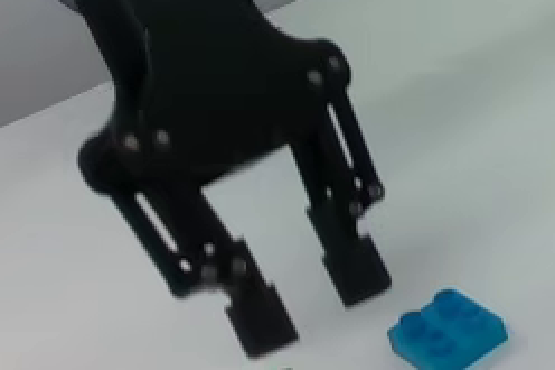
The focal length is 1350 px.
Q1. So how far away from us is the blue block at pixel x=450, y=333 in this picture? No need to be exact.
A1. 50 cm

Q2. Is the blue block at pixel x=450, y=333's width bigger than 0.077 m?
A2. No

